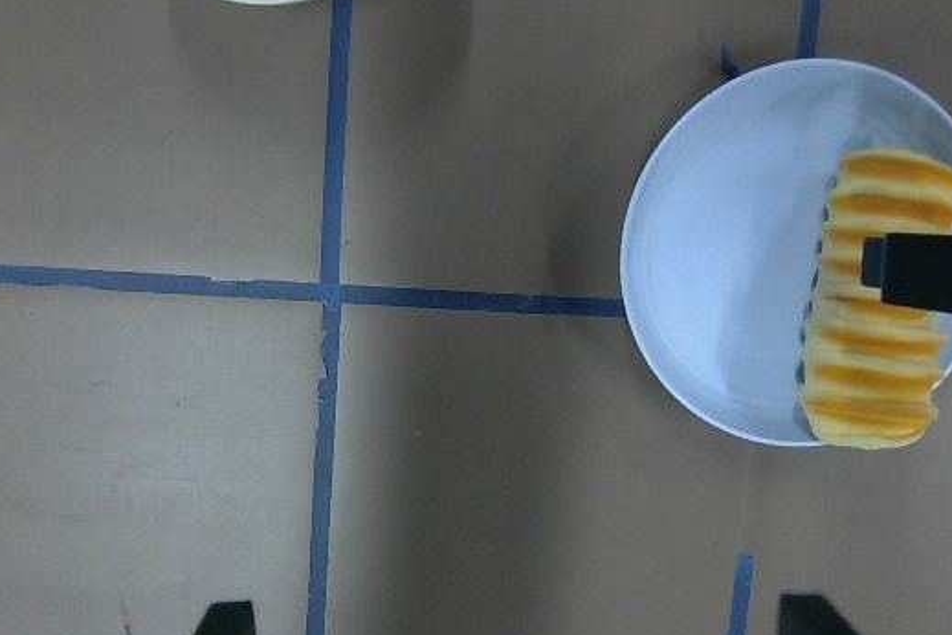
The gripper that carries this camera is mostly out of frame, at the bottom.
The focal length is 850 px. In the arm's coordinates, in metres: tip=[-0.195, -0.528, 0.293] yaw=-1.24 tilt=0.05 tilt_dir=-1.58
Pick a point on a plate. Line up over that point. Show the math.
Plate: pixel (719, 246)
Where the gripper would land: (440, 347)
Gap right in the picture ≈ 0.151 m
Gap up in the picture ≈ 0.052 m
Picture right, in the arm's axes = (cos(yaw), sin(yaw)) = (cos(-1.24), sin(-1.24)) = (0.325, -0.946)
Picture up, in the arm's axes = (-sin(yaw), cos(yaw)) = (0.946, 0.325)
Move = gap right × picture right + gap up × picture up = 0.151 × (0.325, -0.946) + 0.052 × (0.946, 0.325) = (0.098, -0.126) m
Goal = tip + move = (-0.195, -0.528) + (0.098, -0.126) = (-0.097, -0.654) m
Distance to move = √(0.098² + (-0.126)²) = 0.160 m
Lined up already (within 0.02 m)? 0.160 ≥ 0.02, so no
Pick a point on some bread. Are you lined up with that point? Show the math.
Bread: pixel (870, 351)
Where the gripper would land: (440, 347)
Gap right in the picture ≈ 0.209 m
Gap up in the picture ≈ 0.002 m
Picture right, in the arm's axes = (cos(yaw), sin(yaw)) = (cos(-1.24), sin(-1.24)) = (0.325, -0.946)
Picture up, in the arm's axes = (-sin(yaw), cos(yaw)) = (0.946, 0.325)
Move = gap right × picture right + gap up × picture up = 0.209 × (0.325, -0.946) + 0.002 × (0.946, 0.325) = (0.070, -0.197) m
Goal = tip + move = (-0.195, -0.528) + (0.070, -0.197) = (-0.125, -0.725) m
Distance to move = √(0.070² + (-0.197)²) = 0.209 m
Lined up (within 0.02 m)? 0.209 ≥ 0.02, so no
